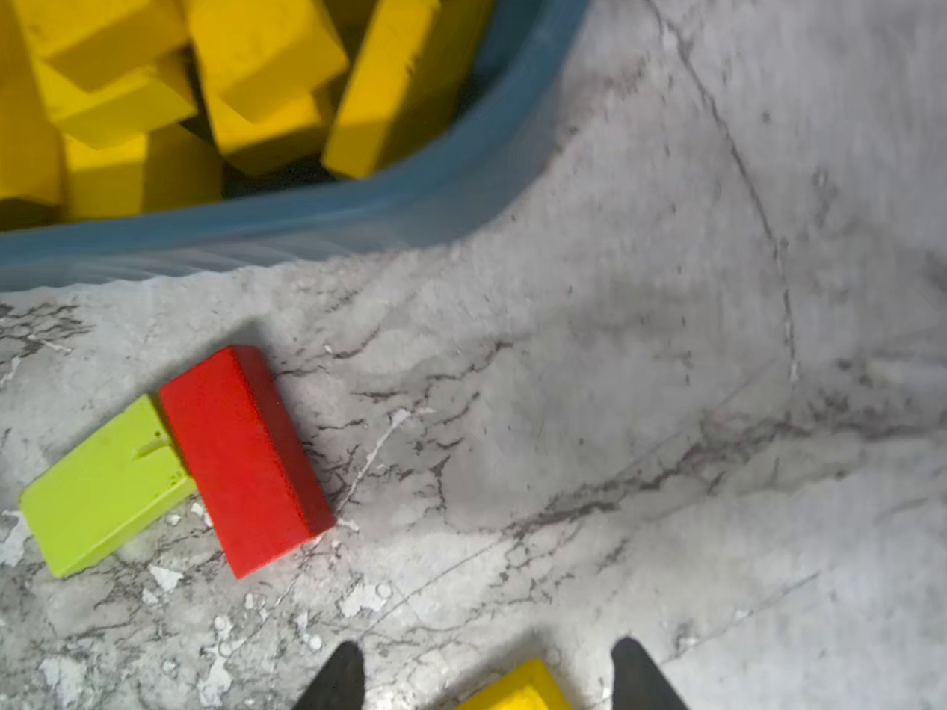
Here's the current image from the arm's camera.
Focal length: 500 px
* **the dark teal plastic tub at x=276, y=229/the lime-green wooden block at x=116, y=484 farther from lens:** The lime-green wooden block.
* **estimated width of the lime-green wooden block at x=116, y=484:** 3.2 centimetres.
